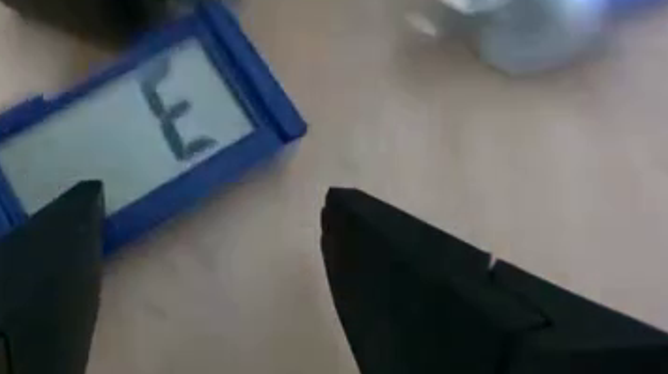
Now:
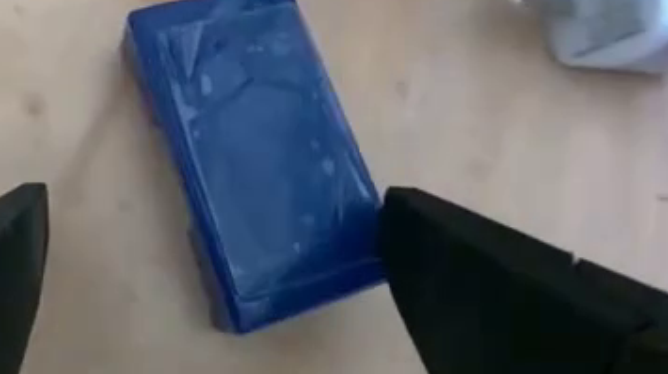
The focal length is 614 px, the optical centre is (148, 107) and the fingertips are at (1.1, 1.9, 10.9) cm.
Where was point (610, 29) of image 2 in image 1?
[532, 25]
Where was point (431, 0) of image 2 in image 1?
[352, 52]
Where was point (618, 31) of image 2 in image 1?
[539, 29]
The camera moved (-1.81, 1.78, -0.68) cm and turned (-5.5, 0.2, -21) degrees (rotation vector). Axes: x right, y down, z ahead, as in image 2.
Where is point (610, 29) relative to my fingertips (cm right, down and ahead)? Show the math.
Same point in image 1: (532, 25)
Lens distortion: small
Corrected for the turn = (532, 25) rotated by (5.5, -0.2, 21) degrees = (546, 110)
Disparity in y = 110 − 29 = 81 px
Pixels from centre = 110 − 107 = 3 px
Depth = (focal length × move down − pixels from centre × move ahead) / disparity = (614 × 1.78 − 3 × (-0.68)) / 81 = (1092.92 − (-2.04)) / 81 = 1094.96 / 81 = 13.5 cm
Right of the camera = (x − centre x) × depth / focal length = (610 − 148) × 13.5 / 614 = 10.2 cm
Down from the camera = (y − centre y) × depth / focal length = (29 − 107) × 13.5 / 614 = -1.7 cm
From the fingertips = (right, down, depth) − fingertips = (10.2, -1.7, 13.5) − (1.1, 1.9, 10.9) = (9.1, -3.6, 2.6) cm
If I closed now, would that point be between the fingertips? no
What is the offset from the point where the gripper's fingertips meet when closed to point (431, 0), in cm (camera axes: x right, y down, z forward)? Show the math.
Same point in image 1: (352, 52)
Lens distortion: small
Corrected for the turn = (352, 52) rotated by (5.5, -0.2, 21) degrees = (368, 71)
Disparity in y = 71 − 0 = 71 px
Pixels from centre = 71 − 107 = -36 px
Depth = (focal length × move down − pixels from centre × move ahead) / disparity = (614 × 1.78 − (-36) × (-0.68)) / 71 = (1092.92 − 24.48) / 71 = 1068.44 / 71 = 15.0 cm
Right of the camera = (x − centre x) × depth / focal length = (431 − 148) × 15.0 / 614 = 6.9 cm
Down from the camera = (y − centre y) × depth / focal length = (0 − 107) × 15.0 / 614 = -2.6 cm
From the fingertips = (right, down, depth) − fingertips = (6.9, -2.6, 15.0) − (1.1, 1.9, 10.9) = (5.8, -4.5, 4.1) cm
If I closed now, would that point be between the fingertips? no
